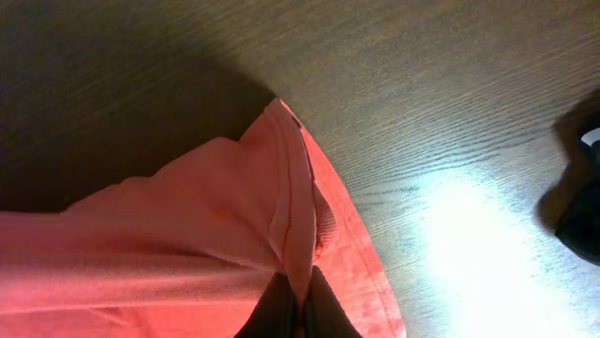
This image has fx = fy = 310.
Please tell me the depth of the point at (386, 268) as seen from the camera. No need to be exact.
0.31 m
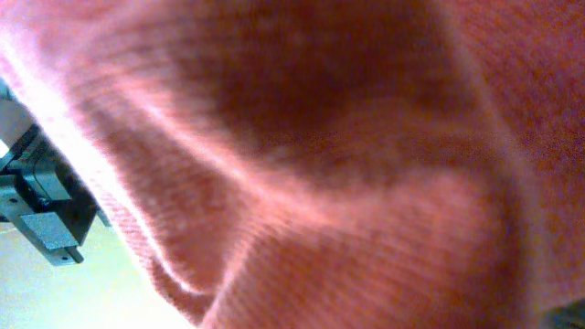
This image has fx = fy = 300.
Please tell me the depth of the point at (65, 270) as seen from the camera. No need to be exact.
0.81 m
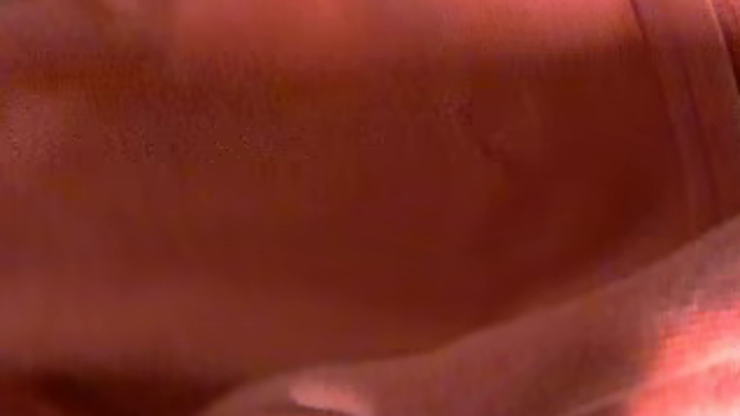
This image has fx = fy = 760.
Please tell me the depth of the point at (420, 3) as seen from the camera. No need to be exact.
0.17 m
